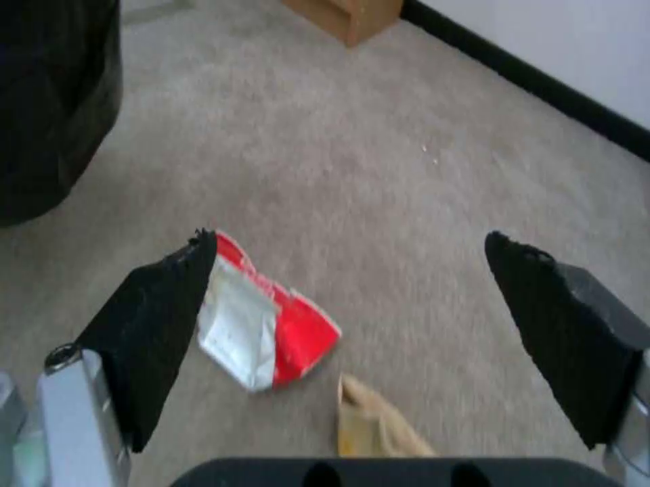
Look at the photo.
Measure the brown paper at [372, 423] to the point at [527, 130], straight line.
About 28.1 inches

Measure the wrapper at [271, 325] to the point at [549, 369], straight line.
About 8.5 inches

Measure the point at [315, 192] to the point at [3, 57], straight line.
About 13.8 inches

Measure the point at [38, 153] to the point at [275, 246], straight line.
About 9.8 inches

